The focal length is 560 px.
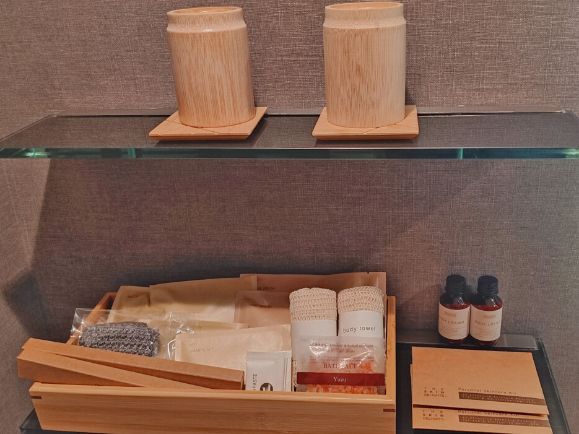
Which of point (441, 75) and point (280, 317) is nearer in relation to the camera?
point (441, 75)

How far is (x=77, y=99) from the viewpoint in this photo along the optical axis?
0.83 m

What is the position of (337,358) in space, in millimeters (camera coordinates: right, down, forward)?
(65, 192, 762)

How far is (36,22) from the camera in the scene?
2.61 ft

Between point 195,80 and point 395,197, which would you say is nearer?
point 195,80

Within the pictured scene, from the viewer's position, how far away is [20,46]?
2.67ft

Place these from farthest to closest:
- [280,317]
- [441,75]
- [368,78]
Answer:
[280,317] → [441,75] → [368,78]

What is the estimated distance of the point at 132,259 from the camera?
948mm

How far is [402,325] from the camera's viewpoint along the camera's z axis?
92cm

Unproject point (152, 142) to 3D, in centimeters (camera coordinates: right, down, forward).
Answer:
(-17, -9, 70)

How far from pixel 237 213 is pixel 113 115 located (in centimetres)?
23

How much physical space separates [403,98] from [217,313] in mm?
455

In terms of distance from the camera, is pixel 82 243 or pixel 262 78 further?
pixel 82 243

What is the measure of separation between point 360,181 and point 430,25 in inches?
9.2

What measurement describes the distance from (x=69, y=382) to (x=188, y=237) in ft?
0.91

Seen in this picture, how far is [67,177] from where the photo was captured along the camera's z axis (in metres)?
0.90

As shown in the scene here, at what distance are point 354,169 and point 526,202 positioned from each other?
0.25 m

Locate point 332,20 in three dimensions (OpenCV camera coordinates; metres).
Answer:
(0.05, -0.22, 0.62)

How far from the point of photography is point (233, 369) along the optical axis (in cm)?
78

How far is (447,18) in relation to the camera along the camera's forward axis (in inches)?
28.1

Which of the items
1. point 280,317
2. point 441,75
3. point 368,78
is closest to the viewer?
point 368,78

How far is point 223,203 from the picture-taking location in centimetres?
88

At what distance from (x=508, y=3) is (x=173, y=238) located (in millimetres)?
593
